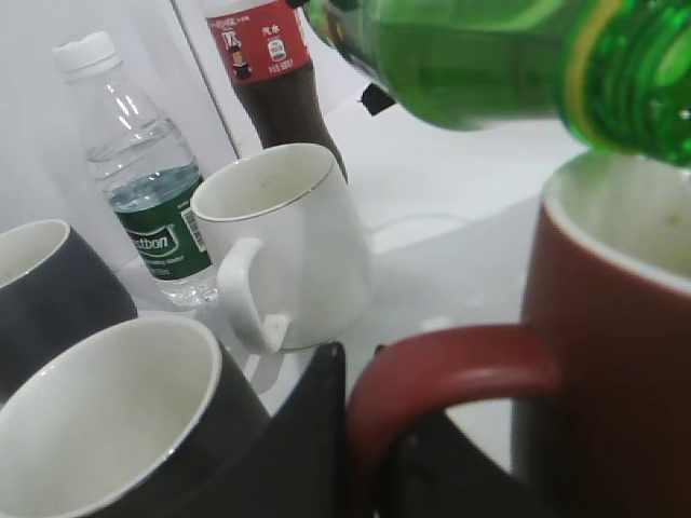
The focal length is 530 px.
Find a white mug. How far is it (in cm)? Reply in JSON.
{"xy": [282, 229], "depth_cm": 25.4}
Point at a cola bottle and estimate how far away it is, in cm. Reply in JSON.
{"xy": [257, 35], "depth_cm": 34.2}
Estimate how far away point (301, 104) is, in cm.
37.7
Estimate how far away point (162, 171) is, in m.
0.313
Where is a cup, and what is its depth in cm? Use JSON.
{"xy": [61, 296], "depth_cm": 27.9}
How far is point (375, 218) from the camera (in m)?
0.380
